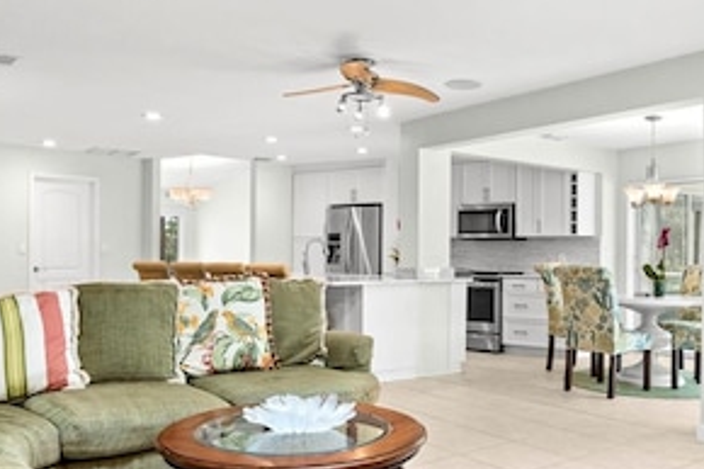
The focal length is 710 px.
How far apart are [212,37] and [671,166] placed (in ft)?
16.9

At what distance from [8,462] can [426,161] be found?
15.3 feet

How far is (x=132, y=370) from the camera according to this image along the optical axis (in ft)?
10.4

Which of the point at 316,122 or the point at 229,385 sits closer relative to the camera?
the point at 229,385

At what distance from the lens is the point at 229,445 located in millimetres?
2124

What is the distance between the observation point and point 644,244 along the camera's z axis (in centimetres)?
761

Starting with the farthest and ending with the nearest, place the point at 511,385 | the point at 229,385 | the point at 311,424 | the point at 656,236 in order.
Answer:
1. the point at 656,236
2. the point at 511,385
3. the point at 229,385
4. the point at 311,424

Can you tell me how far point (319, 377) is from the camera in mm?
3284

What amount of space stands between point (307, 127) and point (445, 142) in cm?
155

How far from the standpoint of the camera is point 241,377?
10.9ft

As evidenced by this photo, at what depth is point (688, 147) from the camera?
7.07 m

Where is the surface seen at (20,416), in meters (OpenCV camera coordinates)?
(-1.16, 0.65, 2.61)

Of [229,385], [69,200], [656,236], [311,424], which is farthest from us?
[69,200]

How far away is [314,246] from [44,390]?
23.3 feet

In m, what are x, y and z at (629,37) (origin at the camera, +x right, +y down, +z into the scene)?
(1.53, -1.07, 3.82)

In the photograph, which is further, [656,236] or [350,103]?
[656,236]

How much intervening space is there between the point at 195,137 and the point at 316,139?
1245mm

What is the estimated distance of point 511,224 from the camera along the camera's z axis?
802cm

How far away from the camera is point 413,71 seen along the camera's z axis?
472 centimetres

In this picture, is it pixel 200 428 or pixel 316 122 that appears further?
pixel 316 122

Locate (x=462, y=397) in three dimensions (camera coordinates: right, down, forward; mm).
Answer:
(827, 1201, 5145)

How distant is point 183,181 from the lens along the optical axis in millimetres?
11461

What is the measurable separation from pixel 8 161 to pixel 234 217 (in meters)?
3.23
